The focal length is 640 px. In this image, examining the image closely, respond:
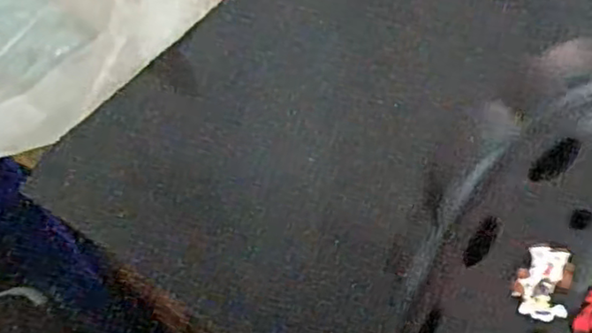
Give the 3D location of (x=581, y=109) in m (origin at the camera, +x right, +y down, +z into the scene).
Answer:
(0.105, -0.020, 0.226)

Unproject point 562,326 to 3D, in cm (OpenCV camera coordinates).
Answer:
(9.5, 5.7, 21.0)

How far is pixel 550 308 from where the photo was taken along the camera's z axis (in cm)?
21.2

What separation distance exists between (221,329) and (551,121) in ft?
1.68

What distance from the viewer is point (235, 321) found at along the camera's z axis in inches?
26.67

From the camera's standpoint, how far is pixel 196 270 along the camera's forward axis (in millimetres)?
713

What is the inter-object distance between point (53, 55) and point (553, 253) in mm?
472

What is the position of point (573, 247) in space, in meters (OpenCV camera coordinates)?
(0.099, 0.029, 0.214)

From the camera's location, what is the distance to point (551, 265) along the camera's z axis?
21.4cm

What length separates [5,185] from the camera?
67.7cm

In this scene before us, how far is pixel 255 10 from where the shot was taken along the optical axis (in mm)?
585

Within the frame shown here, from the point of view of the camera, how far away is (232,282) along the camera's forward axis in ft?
2.31

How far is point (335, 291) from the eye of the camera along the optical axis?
0.72 metres

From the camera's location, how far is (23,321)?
79.5 cm
